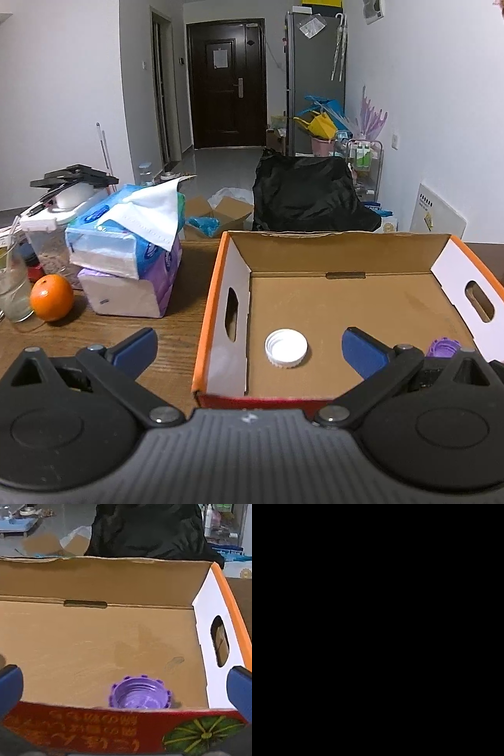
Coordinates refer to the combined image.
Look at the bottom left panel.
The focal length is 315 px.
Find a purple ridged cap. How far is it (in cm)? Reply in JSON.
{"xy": [140, 693], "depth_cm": 26.6}
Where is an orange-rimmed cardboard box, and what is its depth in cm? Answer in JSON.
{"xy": [241, 627], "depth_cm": 25.9}
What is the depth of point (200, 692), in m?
0.285
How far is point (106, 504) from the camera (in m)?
1.358
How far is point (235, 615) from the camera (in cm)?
27.6
